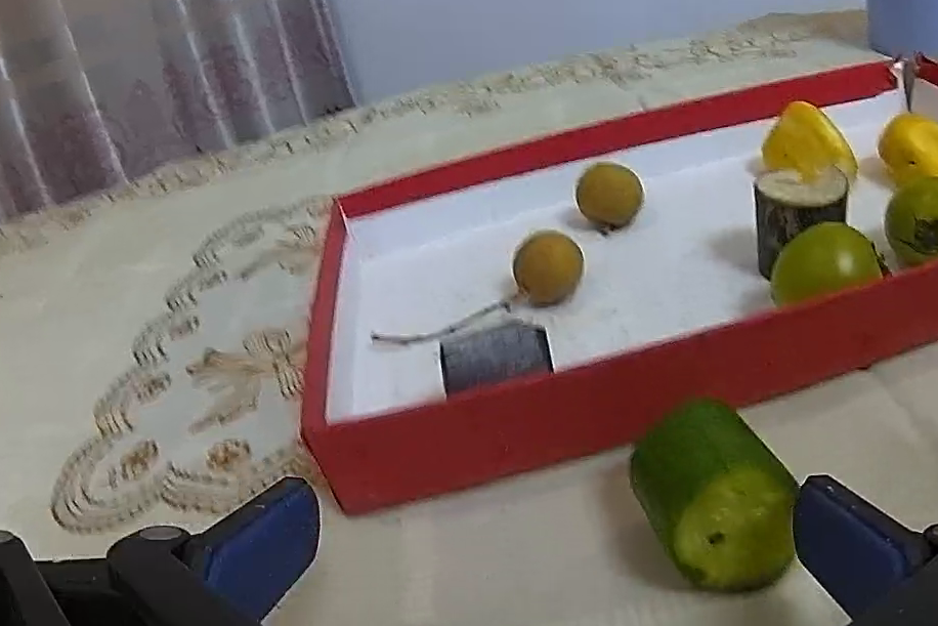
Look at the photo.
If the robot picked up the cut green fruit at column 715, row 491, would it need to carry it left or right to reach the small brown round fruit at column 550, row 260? left
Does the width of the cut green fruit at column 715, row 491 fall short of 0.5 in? no
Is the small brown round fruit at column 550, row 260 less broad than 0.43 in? no
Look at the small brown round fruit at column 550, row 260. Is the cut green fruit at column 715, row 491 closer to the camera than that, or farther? closer
